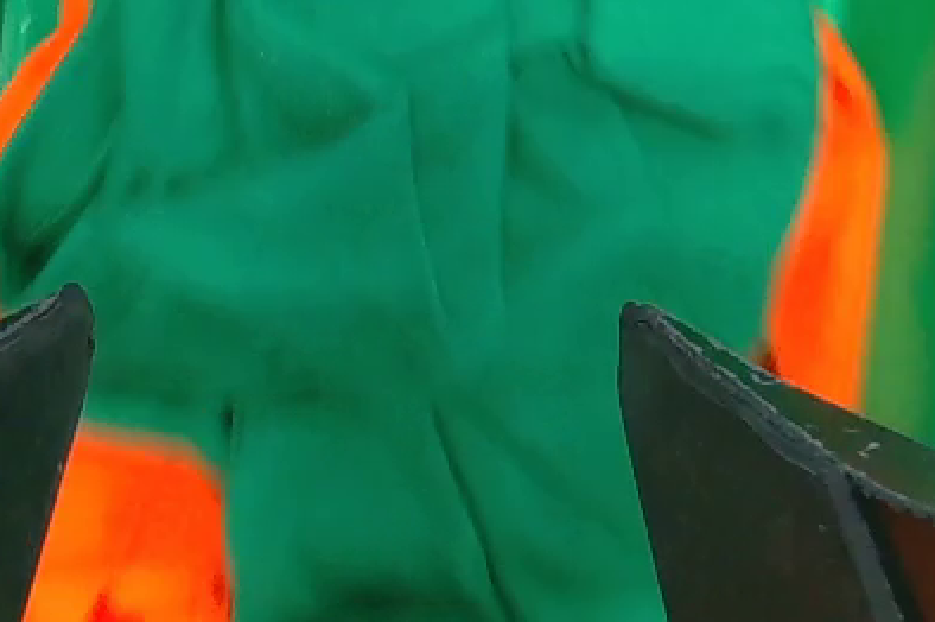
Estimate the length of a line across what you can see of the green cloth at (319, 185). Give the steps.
Actual size ≈ 16.3 cm
Endpoints: (22, 129), (770, 270)
Size in the image = √((770 - 22)² + (270 - 129)²) = 761 px
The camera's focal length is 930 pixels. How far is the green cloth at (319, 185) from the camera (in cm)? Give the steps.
Depth = focal length · actual size / size in the image = 930 · 16.3 / 761 = 19.9 cm
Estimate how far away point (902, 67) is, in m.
0.20
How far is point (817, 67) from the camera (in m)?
0.20
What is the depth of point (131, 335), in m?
0.19
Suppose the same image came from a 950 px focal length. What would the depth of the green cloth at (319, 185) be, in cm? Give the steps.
Depth = focal length · actual size / size in the image = 950 · 16.3 / 761 = 20.3 cm
